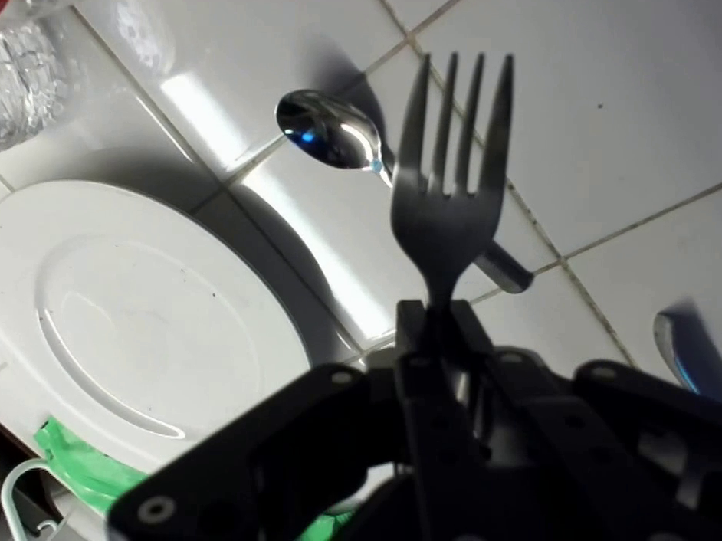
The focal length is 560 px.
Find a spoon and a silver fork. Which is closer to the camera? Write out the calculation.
Spoon: pixel (326, 126), depth ≈ 21.7 cm
Silver fork: pixel (445, 224), depth ≈ 15.5 cm
Compare the depths: 15.5 < 21.7
Closer: silver fork
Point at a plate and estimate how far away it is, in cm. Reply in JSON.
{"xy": [142, 327], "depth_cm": 31.9}
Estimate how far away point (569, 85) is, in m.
0.203
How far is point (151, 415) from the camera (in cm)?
35.8
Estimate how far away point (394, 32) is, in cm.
21.1
